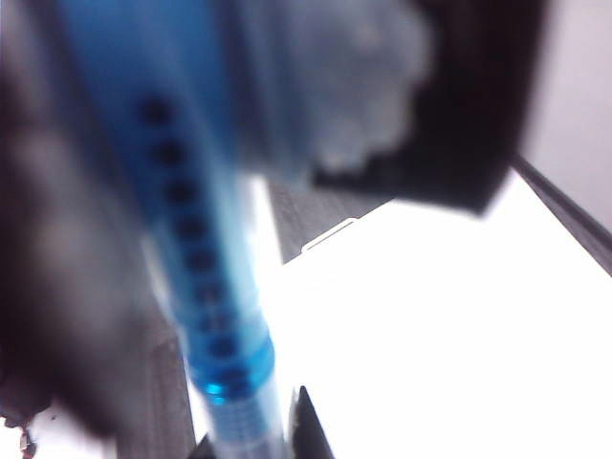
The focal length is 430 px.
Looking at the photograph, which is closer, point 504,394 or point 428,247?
point 504,394

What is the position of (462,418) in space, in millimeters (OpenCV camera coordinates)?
(134, 169, 388)

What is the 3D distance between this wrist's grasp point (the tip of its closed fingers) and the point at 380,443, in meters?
0.35

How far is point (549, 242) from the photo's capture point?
446mm

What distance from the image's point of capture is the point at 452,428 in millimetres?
386

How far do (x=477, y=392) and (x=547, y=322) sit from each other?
3.63 inches

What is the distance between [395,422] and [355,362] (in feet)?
0.24

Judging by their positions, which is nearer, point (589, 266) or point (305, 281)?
point (589, 266)

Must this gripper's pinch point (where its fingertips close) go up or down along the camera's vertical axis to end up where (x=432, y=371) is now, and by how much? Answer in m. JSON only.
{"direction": "down", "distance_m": 0.101}

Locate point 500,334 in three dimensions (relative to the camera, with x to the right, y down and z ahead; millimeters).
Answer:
(180, 101, 416)

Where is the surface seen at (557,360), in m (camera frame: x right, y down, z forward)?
(0.215, 0.117, 0.383)

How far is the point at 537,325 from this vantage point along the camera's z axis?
1.333 ft

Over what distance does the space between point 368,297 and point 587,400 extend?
0.731 feet

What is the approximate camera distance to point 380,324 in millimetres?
473

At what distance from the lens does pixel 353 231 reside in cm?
56.0

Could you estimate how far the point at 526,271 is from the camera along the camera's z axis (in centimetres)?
43.9

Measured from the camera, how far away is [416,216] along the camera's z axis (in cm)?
53.3

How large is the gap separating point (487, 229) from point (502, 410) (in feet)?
0.63

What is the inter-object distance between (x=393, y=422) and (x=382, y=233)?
21.8cm

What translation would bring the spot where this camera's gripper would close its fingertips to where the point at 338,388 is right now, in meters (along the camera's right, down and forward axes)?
(0.037, 0.129, 0.355)

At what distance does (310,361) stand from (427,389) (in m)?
0.13

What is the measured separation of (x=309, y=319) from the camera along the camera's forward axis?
1.685 feet

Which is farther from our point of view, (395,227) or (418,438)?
(395,227)

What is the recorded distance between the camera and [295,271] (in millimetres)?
564
